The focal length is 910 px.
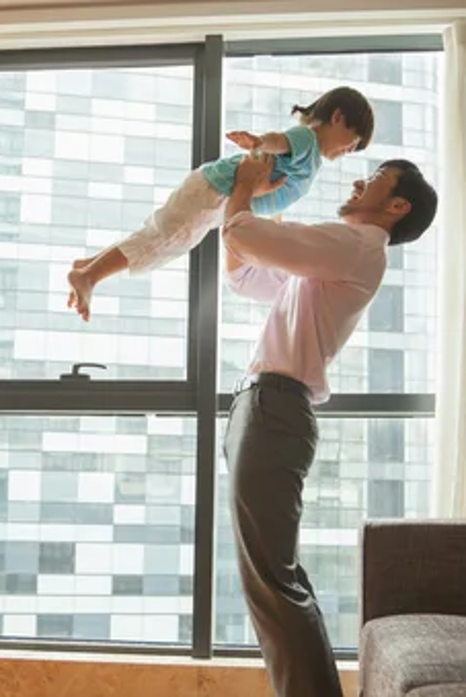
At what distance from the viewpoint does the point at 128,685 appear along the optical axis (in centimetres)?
273

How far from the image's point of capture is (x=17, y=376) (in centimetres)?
315

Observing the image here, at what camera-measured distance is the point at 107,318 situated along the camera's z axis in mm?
3175

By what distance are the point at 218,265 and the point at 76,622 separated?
1301 mm

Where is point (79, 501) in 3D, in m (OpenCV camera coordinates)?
(-0.53, 0.52, 3.08)

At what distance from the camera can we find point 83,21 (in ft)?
10.1

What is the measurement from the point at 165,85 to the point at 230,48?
27 centimetres

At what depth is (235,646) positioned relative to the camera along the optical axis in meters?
2.93

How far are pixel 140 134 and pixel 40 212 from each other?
0.45 meters

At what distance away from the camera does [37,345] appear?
3175 mm

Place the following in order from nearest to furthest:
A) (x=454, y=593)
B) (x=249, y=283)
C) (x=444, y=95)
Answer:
1. (x=454, y=593)
2. (x=249, y=283)
3. (x=444, y=95)

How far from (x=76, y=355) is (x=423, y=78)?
5.01ft

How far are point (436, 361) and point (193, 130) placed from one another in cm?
116

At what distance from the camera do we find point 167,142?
3.26 m

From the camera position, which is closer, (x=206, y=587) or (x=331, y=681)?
(x=331, y=681)

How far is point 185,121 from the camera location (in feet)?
10.7

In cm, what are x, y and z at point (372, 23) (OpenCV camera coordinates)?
(45, -106, 305)

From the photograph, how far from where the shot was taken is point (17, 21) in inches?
122

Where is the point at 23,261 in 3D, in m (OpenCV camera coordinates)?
(-0.74, -0.31, 3.24)

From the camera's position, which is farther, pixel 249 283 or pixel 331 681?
pixel 249 283

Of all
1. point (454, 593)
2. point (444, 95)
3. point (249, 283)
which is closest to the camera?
point (454, 593)

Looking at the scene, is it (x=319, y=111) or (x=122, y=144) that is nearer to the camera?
(x=319, y=111)

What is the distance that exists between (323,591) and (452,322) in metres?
0.96
